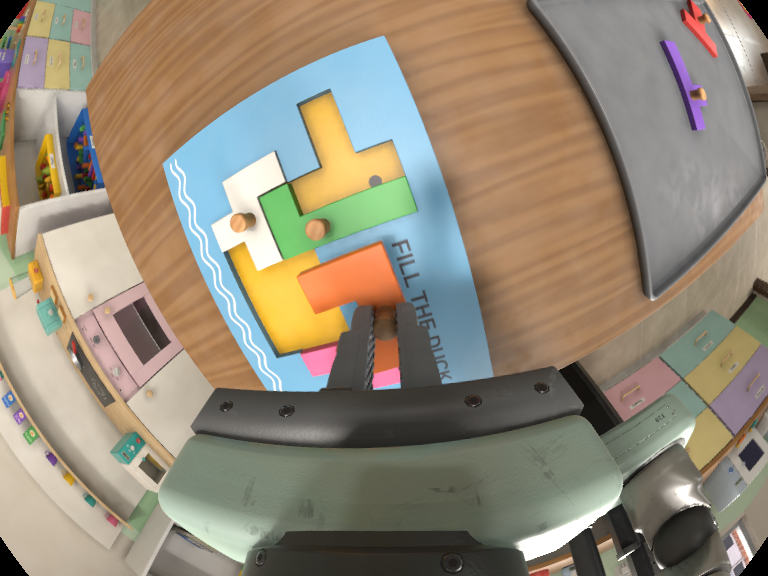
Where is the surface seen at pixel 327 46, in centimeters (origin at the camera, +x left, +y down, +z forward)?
(4.7, -20.1, 16.4)

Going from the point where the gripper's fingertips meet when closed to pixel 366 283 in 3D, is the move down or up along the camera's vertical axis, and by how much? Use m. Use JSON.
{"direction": "up", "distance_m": 0.021}

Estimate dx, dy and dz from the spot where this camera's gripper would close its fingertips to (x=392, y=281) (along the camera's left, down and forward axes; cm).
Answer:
(-0.4, -2.2, -0.4)

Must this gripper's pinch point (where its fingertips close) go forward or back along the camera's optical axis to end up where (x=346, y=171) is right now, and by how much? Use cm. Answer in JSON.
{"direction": "forward", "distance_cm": 3.0}

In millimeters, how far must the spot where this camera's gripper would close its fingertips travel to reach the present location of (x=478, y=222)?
114

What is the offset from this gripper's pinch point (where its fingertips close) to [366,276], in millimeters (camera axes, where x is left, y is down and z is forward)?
(11, -25, -5)

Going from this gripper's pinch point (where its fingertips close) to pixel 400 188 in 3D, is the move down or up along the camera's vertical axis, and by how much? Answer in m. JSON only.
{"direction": "up", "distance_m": 0.088}

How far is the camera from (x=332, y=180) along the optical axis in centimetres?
19.6

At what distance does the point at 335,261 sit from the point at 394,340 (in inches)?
2.46

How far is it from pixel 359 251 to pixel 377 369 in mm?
82

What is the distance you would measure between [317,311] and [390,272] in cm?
5.2

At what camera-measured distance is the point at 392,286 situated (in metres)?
0.160

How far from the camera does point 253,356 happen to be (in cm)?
25.2

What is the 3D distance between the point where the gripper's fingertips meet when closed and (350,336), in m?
0.040

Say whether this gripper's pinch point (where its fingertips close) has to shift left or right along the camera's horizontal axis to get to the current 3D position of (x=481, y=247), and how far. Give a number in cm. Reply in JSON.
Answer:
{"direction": "right", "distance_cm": 8.0}

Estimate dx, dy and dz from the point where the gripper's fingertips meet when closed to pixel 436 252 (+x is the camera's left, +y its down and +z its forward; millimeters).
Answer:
(-38, -45, 38)

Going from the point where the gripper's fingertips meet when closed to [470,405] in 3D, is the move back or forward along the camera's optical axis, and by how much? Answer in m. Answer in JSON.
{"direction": "back", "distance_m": 0.099}

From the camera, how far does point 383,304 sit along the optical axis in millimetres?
165

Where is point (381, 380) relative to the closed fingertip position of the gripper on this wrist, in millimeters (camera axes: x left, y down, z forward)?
(3, 67, 82)

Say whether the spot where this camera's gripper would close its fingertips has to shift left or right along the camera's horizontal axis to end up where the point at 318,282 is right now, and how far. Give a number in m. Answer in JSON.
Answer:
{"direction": "left", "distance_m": 0.040}
